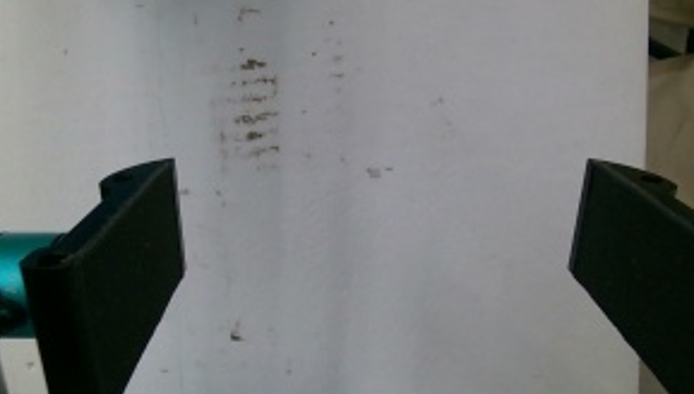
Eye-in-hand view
Depth to the spot at pixel x=539, y=183, please. Tell me briefly.
Roughly 0.325 metres.
Depth reading at the spot at pixel x=474, y=265? Tell me briefly.
About 0.334 metres from the camera.
If I'm looking through this camera, how far away is the spot at pixel x=207, y=241? Tell me briefly.
It's about 0.346 metres away.
What is the distance between the camera and the spot at pixel x=356, y=337? Tell me briefly.
I'd say 0.346 metres.
How far back from the lens is the spot at pixel x=500, y=263? Tell me briefly.
Somewhere near 0.332 metres.
How far off is the spot at pixel x=183, y=94 from whoever took this picture? Tell me briefly.
It's 0.336 metres away.
